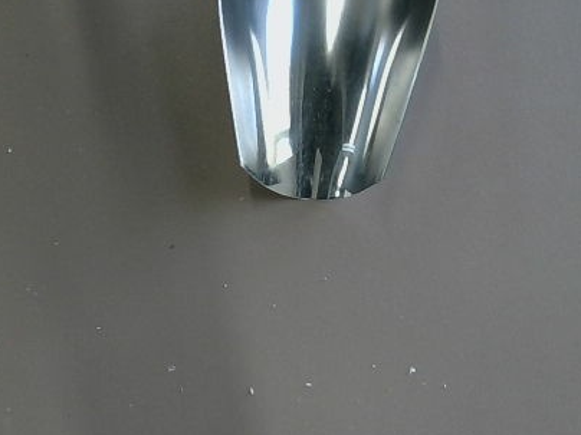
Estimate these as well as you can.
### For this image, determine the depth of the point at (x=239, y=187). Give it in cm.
Approx. 33.4 centimetres.

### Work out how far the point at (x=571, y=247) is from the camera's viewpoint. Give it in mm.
Approx. 326 millimetres.

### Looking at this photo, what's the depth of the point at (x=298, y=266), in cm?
Approx. 33.2 centimetres.

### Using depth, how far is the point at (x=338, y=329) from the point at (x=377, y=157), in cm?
Approx. 8.8 centimetres.

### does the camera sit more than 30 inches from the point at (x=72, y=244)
Nope.

